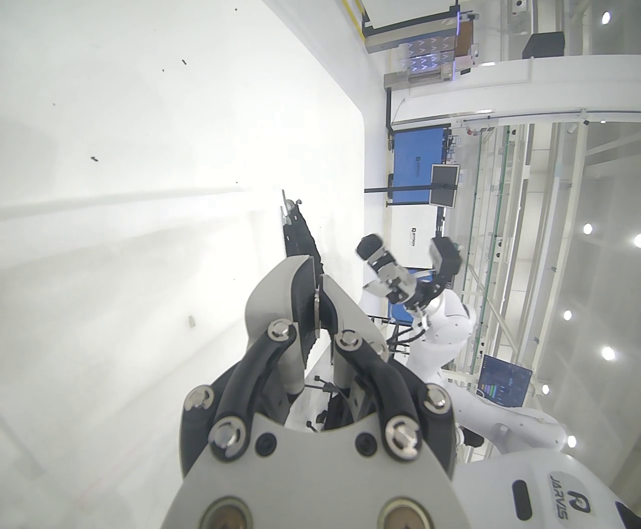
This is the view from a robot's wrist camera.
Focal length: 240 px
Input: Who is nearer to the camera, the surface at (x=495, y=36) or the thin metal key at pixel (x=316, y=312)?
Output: The thin metal key at pixel (x=316, y=312).
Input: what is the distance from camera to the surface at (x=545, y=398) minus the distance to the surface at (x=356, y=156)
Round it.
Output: Approx. 11 ft.
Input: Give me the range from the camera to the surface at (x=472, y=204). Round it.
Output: Approx. 15 ft.
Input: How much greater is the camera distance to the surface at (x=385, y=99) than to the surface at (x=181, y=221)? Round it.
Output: Approx. 12 ft.
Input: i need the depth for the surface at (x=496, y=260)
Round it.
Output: Approx. 15 ft.
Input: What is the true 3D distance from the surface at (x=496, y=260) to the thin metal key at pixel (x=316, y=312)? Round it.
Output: Approx. 19 ft.
